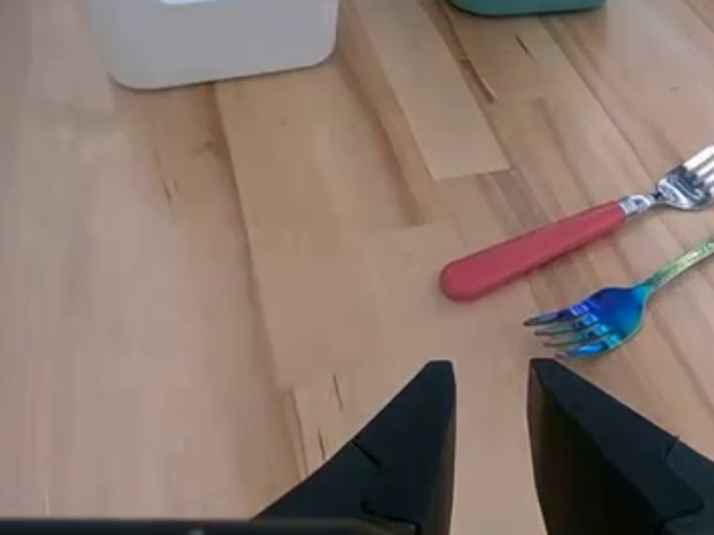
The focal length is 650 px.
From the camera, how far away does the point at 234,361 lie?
0.263m

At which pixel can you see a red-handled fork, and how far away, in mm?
(604,226), 295 mm

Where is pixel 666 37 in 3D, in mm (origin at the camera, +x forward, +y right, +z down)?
(404, 203, -151)

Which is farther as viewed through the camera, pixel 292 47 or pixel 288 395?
pixel 292 47

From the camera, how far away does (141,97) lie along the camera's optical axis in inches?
14.14

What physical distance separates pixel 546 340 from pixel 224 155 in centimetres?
18.0

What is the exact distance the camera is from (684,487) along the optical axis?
2.33 inches

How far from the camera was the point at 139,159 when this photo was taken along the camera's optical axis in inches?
13.03

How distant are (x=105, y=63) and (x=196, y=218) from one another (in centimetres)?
11.0

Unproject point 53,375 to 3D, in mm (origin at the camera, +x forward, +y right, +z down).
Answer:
(260, -113, 41)

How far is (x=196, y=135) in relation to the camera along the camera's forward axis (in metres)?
0.341

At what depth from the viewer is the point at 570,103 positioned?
361mm

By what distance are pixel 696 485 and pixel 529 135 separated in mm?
306

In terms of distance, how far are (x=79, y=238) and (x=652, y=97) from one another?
0.314 m

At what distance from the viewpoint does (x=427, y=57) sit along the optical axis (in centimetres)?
38.5

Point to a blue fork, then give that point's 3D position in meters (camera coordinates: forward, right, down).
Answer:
(672, 272), at (0.285, 0.146, 0.002)

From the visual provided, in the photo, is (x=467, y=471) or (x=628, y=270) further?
(x=628, y=270)

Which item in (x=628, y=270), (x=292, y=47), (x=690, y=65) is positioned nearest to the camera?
(x=628, y=270)

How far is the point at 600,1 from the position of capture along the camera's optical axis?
16.15 inches
